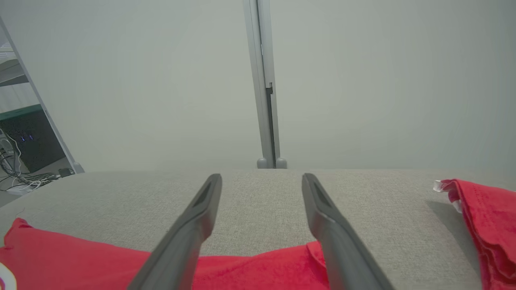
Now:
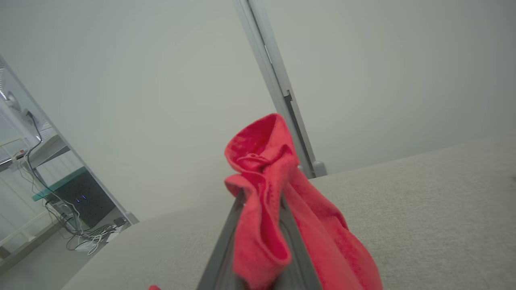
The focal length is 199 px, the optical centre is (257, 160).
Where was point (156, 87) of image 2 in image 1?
[140, 39]
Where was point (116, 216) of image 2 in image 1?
[62, 166]
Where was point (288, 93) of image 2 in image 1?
[270, 86]
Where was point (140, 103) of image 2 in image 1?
[118, 50]
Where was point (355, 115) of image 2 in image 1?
[325, 124]
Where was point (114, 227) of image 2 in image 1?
[58, 177]
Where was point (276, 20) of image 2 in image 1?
[277, 12]
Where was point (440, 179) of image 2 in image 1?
[371, 190]
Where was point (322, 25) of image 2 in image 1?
[317, 31]
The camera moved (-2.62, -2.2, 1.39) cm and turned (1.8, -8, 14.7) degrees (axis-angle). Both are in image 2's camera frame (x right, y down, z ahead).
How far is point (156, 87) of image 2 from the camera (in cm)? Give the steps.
Same point in image 1: (140, 39)
Lens distortion: small
With the camera's turn undone = (140, 39) rotated by (-1.8, 8, -14.7) degrees = (153, 83)
Parallax in y = 83 − 87 = -4 px, too small to triangulate
Depth ≈ 69.4 cm
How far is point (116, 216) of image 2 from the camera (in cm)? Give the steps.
Same point in image 1: (62, 166)
Lens distortion: too large to triangulate
Depth ≈ 164.0 cm
